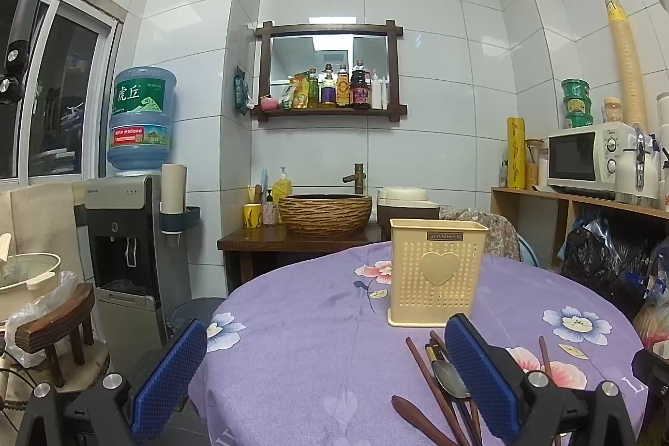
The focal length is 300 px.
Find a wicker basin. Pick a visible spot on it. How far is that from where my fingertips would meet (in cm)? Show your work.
Where the fingertips would meet: at (325, 310), depth ≈ 13.1 cm
Wicker basin: at (320, 215), depth ≈ 106.5 cm
Forward = object depth - fingertip depth = 106.5 - 13.1 = 93.4 cm
Right of the fingertips ≈ -1.8 cm
Down from the fingertips ≈ -9.8 cm
Total distance = √(forward² + right² + down²) = √(93.4² + (-1.8)² + (-9.8)²) = 93.9 cm
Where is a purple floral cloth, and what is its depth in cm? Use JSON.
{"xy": [304, 365], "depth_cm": 33.1}
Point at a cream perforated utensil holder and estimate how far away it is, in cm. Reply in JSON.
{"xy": [436, 256], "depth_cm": 39.4}
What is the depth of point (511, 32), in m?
1.199
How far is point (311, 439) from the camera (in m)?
0.216
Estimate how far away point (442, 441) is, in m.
0.196
